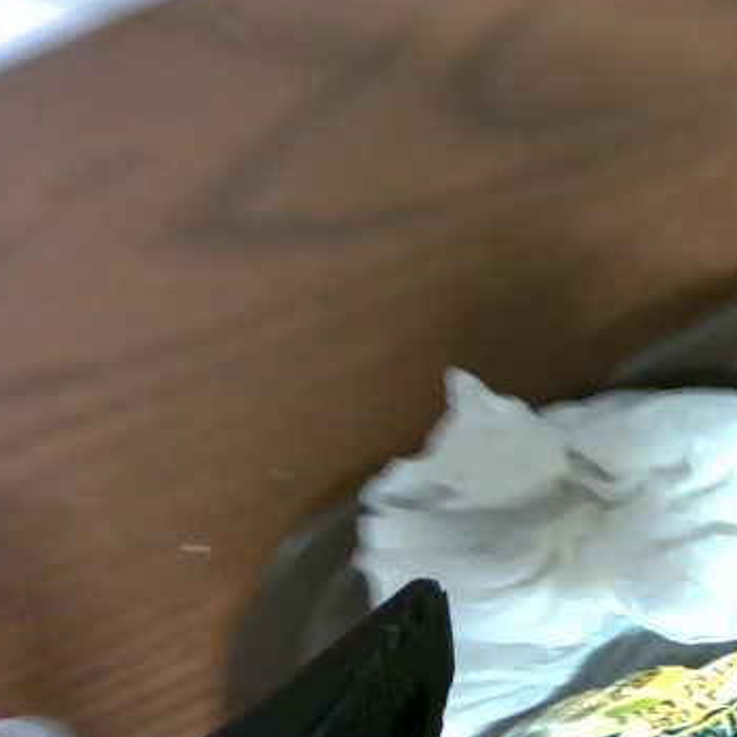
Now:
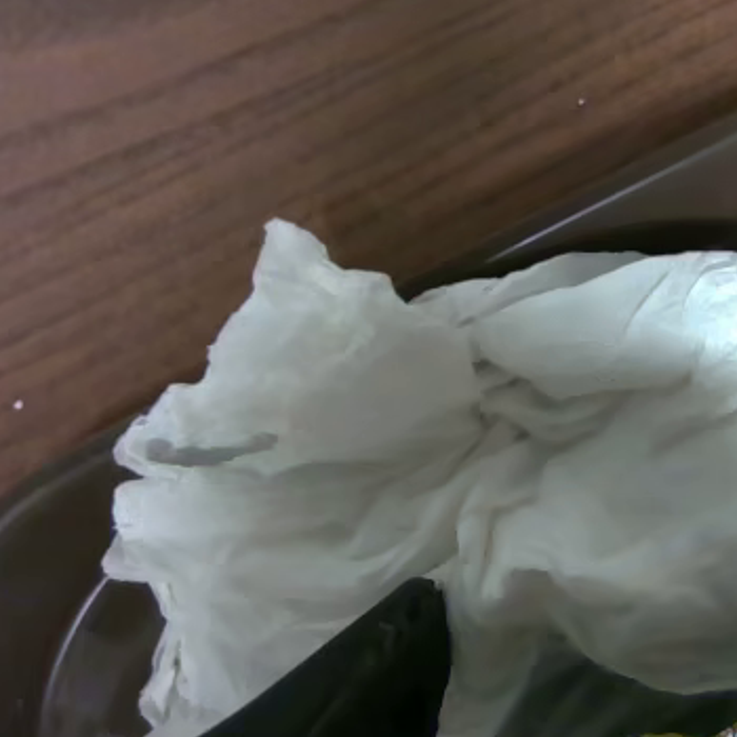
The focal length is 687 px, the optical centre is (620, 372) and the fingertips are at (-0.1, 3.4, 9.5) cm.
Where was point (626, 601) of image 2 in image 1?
[654, 590]
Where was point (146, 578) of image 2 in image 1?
[375, 568]
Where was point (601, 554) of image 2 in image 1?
[641, 565]
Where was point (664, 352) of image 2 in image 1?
[674, 451]
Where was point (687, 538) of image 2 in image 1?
[688, 555]
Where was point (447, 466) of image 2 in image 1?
[550, 512]
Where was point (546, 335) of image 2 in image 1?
[608, 440]
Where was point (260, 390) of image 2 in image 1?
[448, 468]
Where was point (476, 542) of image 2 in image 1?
[569, 557]
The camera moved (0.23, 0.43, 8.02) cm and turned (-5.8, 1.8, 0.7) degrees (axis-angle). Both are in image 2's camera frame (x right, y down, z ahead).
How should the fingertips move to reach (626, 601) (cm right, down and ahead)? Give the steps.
In image 1: (654, 590)
Lens distortion: small
With the camera's turn undone = (654, 590) rotated by (5.8, -1.8, -0.7) degrees = (634, 515)
Parallax in y = 515 - 601 = -86 px
Pixels from centre = 515 - 372 = 143 px
Depth = (focal length * move down - pixels from centre * move ahead) / parallax = (687 * 0.43 - 143 * 8.02) / (-86) = (295.41 - 1146.86) / (-86) = -851.45 / (-86) = 9.9 cm
Right of the camera = (x - centre x) * depth / focal length = (626 - 620) * 9.9 / 687 = 0.1 cm
Down from the camera = (y - centre y) * depth / focal length = (601 - 372) * 9.9 / 687 = 3.3 cm
From the fingertips = (right, down, depth) - fingertips = (0.1, 3.3, 9.9) - (-0.1, 3.4, 9.5) = (0.2, -0.1, 0.4) cm
Between the fingers? yes
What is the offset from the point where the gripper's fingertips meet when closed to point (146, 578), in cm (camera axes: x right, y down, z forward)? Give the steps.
In image 1: (375, 568)
Lens distortion: small
With the camera's turn undone = (375, 568) rotated by (5.8, -1.8, -0.7) degrees = (358, 500)
Parallax in x = 358 - 146 = 212 px
Pixels from centre = 358 - 620 = -262 px
Depth = (focal length * move right - pixels from centre * move ahead) / parallax = (687 * 0.23 - (-262) * 8.02) / 212 = (158.01 - (-2101.24)) / 212 = 2259.25 / 212 = 10.7 cm
Right of the camera = (x - centre x) * depth / focal length = (146 - 620) * 10.7 / 687 = -7.4 cm
Down from the camera = (y - centre y) * depth / focal length = (578 - 372) * 10.7 / 687 = 3.2 cm
From the fingertips = (right, down, depth) - fingertips = (-7.4, 3.2, 10.7) - (-0.1, 3.4, 9.5) = (-7.3, -0.2, 1.2) cm
Between the fingers? no
